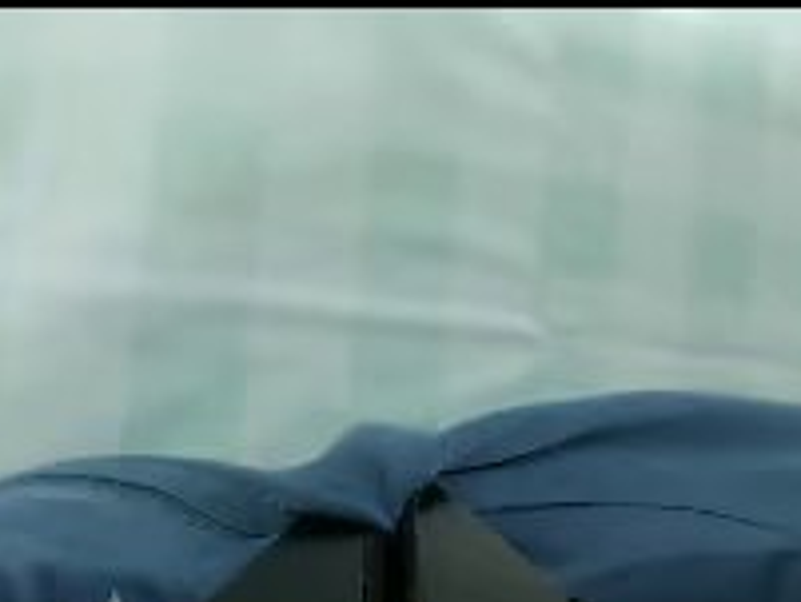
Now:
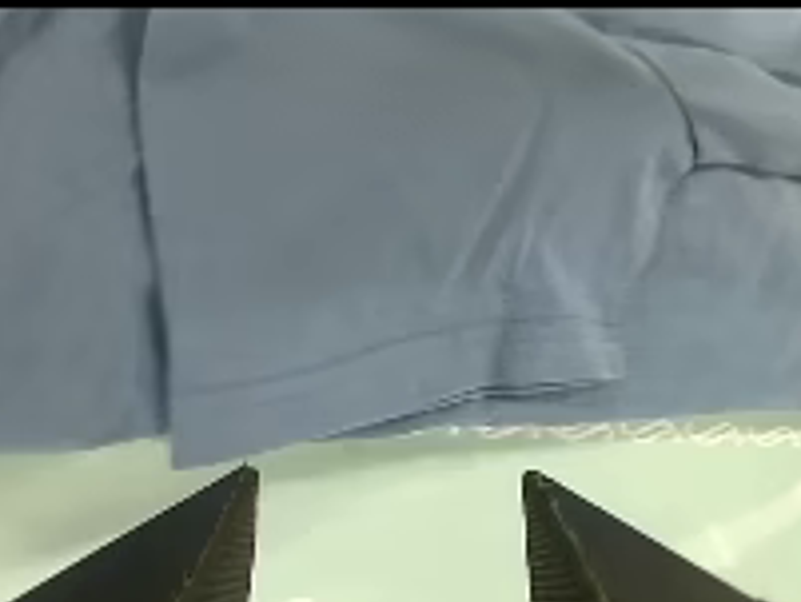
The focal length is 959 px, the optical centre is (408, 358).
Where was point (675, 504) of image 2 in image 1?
out of view
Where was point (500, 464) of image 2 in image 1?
out of view
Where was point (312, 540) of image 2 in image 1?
out of view
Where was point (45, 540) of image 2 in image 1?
out of view
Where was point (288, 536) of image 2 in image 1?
out of view
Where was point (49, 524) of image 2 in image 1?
out of view
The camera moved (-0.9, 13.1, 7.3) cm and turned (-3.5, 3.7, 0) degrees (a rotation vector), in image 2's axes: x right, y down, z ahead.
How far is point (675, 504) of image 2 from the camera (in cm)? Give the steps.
Same point in image 1: out of view, so can't triangulate
Depth by eye ≈ 37.3 cm
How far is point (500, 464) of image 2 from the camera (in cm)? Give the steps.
Same point in image 1: out of view, so can't triangulate
Depth by eye ≈ 33.1 cm
